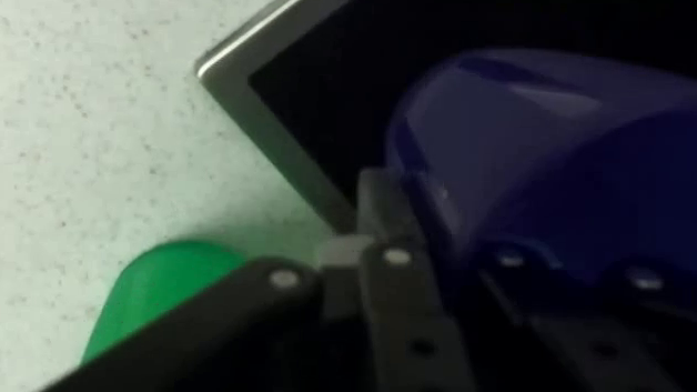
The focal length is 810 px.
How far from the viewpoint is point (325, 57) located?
226 millimetres

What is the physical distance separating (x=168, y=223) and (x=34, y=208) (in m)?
0.04

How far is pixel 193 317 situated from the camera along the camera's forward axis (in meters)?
0.11

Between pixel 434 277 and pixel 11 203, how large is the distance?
15.7 cm

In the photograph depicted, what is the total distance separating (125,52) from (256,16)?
0.123ft

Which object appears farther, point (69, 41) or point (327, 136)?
point (327, 136)

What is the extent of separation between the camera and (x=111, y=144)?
0.759ft

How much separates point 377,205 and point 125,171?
111 mm

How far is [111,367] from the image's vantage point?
100 mm

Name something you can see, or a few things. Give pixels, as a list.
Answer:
- blue cup (647, 163)
- green cup (158, 291)

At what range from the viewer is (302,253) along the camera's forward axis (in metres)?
0.27

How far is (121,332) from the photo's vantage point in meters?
0.21

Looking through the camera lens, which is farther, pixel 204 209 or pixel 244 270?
pixel 204 209

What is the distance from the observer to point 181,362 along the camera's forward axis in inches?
4.01

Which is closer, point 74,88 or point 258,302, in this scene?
point 258,302

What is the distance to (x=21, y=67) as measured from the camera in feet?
0.70

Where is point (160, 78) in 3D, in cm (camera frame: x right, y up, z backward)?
(-5.3, 3.3, -22.3)

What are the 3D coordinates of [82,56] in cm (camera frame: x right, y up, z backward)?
(-7.3, 3.8, -21.5)
